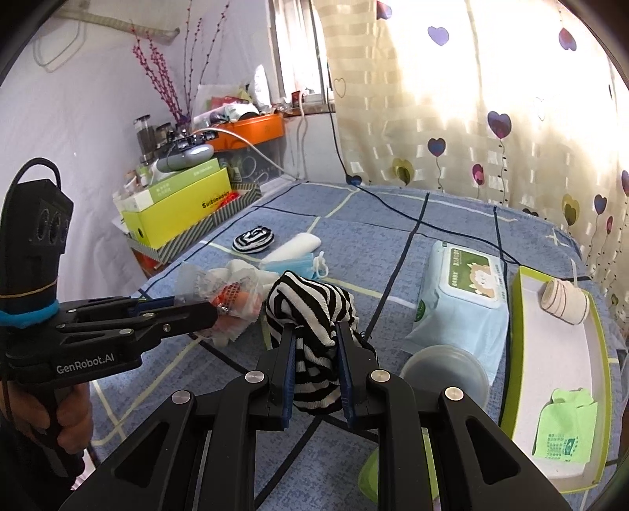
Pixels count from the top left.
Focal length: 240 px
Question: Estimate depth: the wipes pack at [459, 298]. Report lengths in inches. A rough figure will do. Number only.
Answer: 7

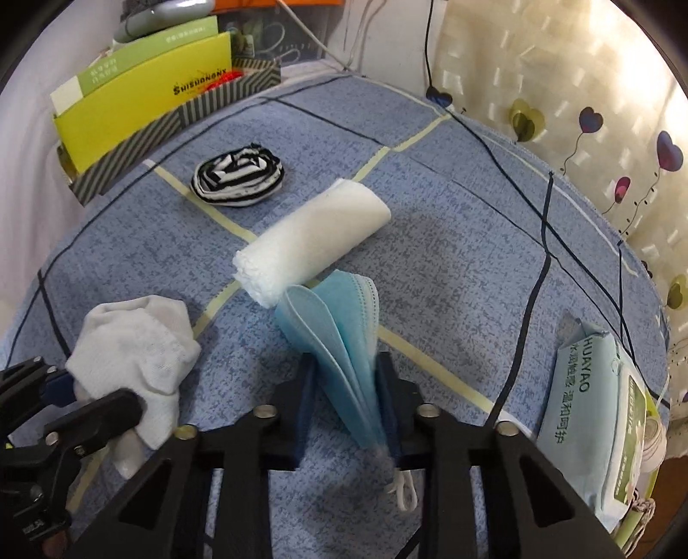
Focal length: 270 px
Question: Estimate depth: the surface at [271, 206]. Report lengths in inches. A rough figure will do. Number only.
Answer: 7

